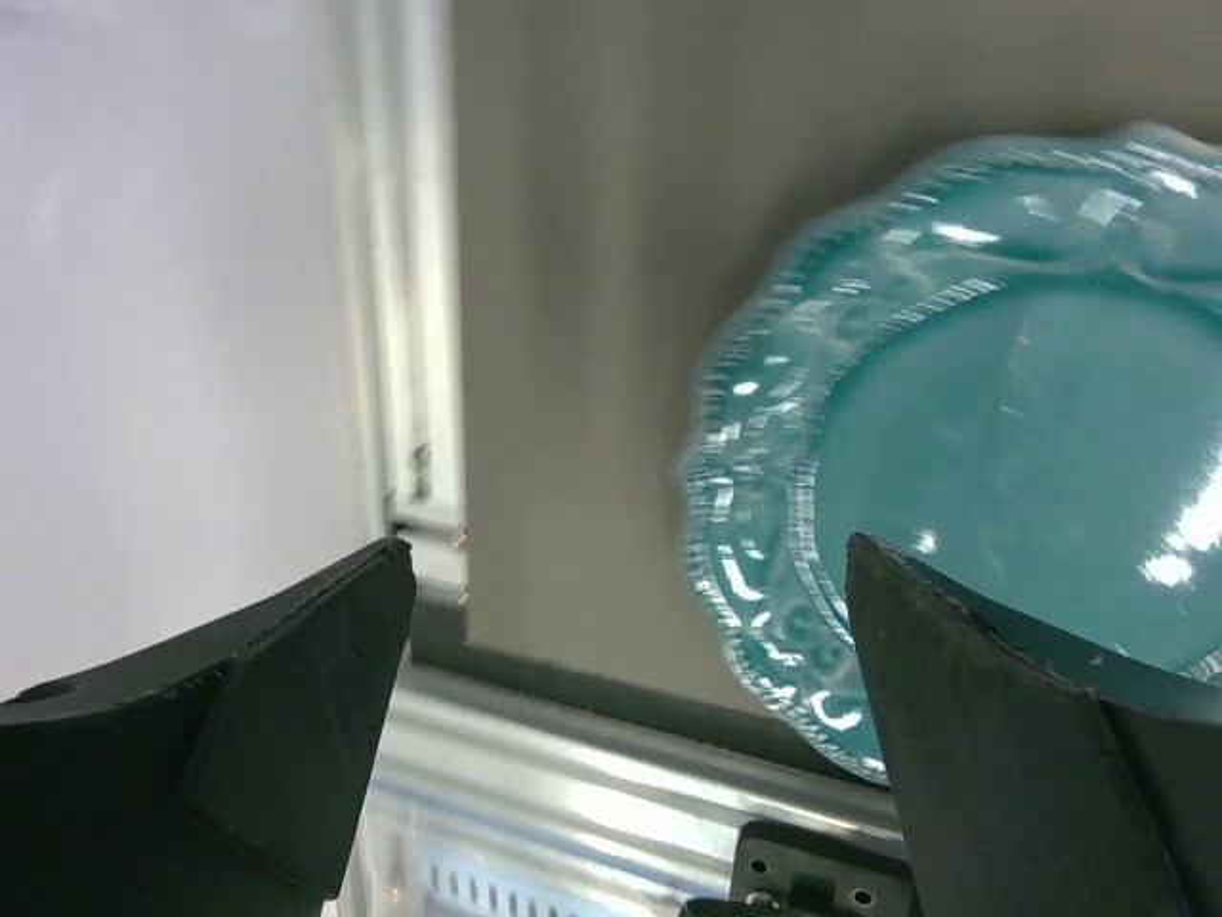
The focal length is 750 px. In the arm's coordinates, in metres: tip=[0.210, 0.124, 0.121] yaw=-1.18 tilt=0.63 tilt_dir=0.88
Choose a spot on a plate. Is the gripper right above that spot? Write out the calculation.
Plate: at (969, 373)
Spot straight below the gripper: (719, 438)
Gap right in the picture ≈ 0.067 m
Gap up in the picture ≈ 0.022 m
Picture right, in the arm's axes = (cos(yaw), sin(yaw)) = (cos(-1.18), sin(-1.18)) = (0.381, -0.925)
Picture up, in the arm's axes = (-sin(yaw), cos(yaw)) = (0.925, 0.381)
Move = gap right × picture right + gap up × picture up = 0.067 × (0.381, -0.925) + 0.022 × (0.925, 0.381) = (0.046, -0.054) m
Goal = tip + move = (0.210, 0.124) + (0.046, -0.054) = (0.256, 0.070) m
Length of the move = √(0.046² + (-0.054)²) = 0.071 m
Lined up (within 0.02 m)? 0.071 ≥ 0.02, so no
